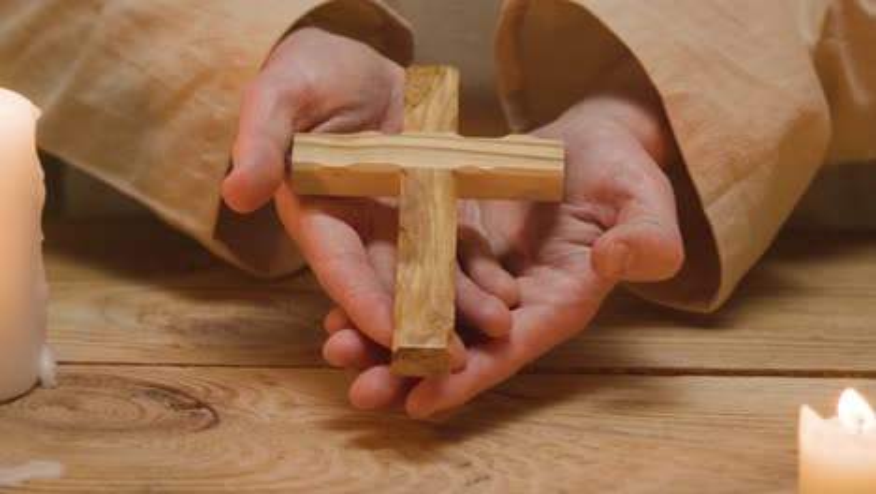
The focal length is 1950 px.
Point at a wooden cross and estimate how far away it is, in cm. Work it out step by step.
Pixel: (427, 199)
Opposite edges: (420, 375), (435, 68)
Size in the image = sqrt((435 - 420)**2 + (375 - 68)**2) = 307 px
Physical size ~ 11.0 cm
Distance from the camera = focal length * physical size / size in the image = 1950 * 11.0 / 307 = 69.9 cm
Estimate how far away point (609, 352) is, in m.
0.738
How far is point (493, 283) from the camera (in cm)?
69.7
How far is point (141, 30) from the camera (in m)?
0.790
